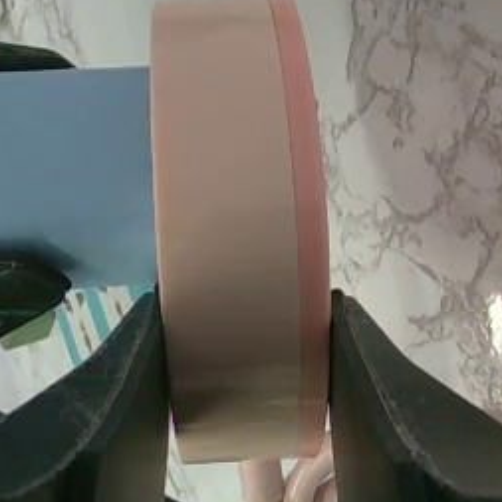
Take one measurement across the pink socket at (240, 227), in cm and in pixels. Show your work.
Physical span: about 2.7 cm
Edges: (158, 232), (327, 222)
Apparent span = sqrt((327 - 158)^2 + (232 - 222)^2) = 169 px
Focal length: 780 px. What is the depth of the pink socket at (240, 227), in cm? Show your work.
Depth = focal length * physical span / apparent span = 780 * 2.7 / 169 = 12.5 cm
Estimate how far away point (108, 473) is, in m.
0.084
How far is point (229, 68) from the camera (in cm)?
13.3
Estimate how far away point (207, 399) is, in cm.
13.2
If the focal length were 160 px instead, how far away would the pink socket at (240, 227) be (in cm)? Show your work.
Depth = focal length * physical span / apparent span = 160 * 2.7 / 169 = 2.6 cm
